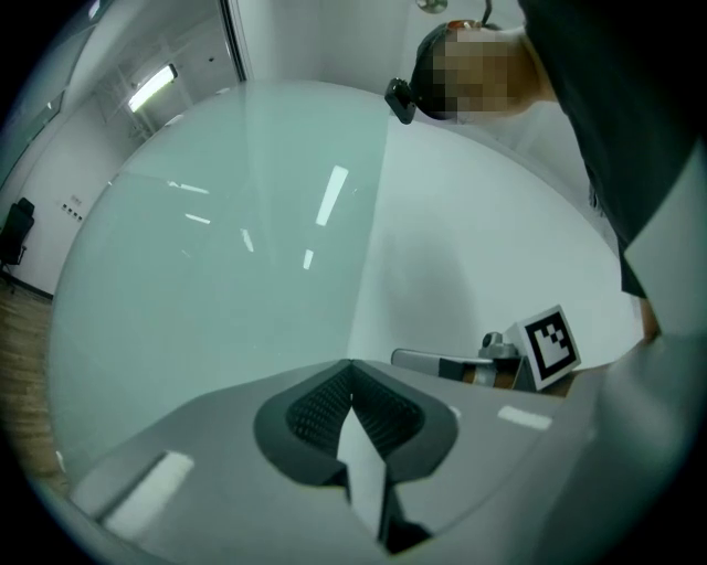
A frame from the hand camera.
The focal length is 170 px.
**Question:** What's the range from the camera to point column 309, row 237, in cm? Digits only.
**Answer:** 45.1

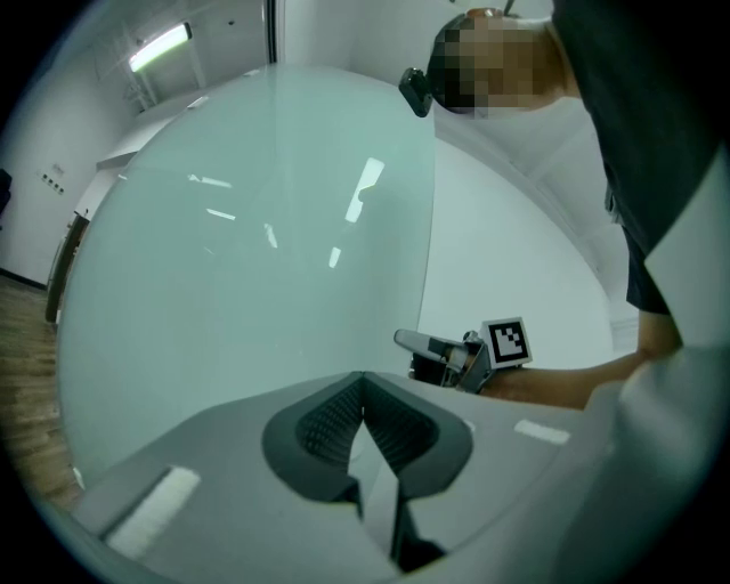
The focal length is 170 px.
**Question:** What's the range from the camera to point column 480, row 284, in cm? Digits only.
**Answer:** 61.8

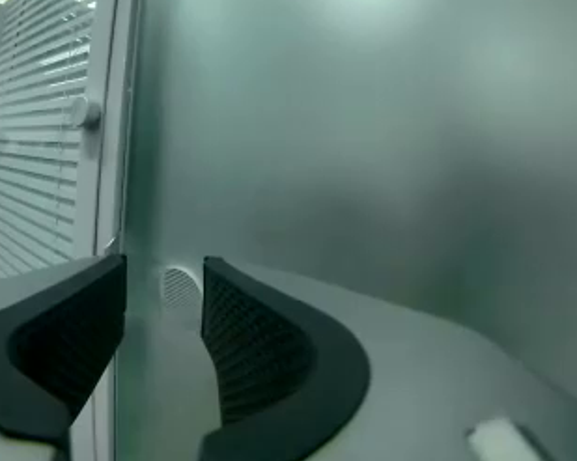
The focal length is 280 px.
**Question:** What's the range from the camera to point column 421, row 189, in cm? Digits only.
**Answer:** 16.7

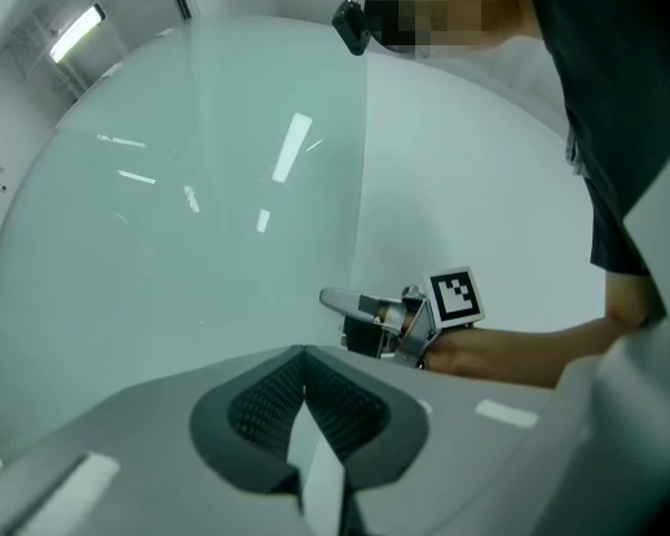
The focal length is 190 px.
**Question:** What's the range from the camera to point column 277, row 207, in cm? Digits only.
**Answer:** 44.5

